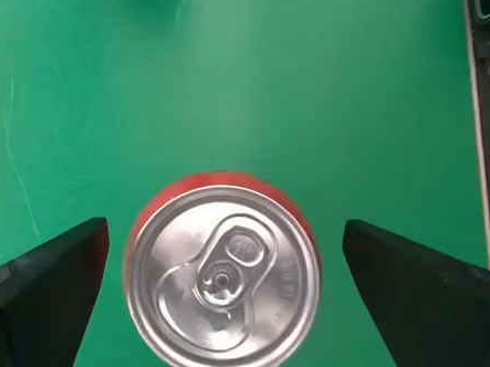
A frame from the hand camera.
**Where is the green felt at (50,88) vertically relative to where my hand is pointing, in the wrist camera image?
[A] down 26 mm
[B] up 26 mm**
[B]

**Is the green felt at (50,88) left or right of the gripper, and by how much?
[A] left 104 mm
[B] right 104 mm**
[A]

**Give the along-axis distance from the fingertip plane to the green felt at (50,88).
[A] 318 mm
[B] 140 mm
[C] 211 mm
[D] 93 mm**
[B]

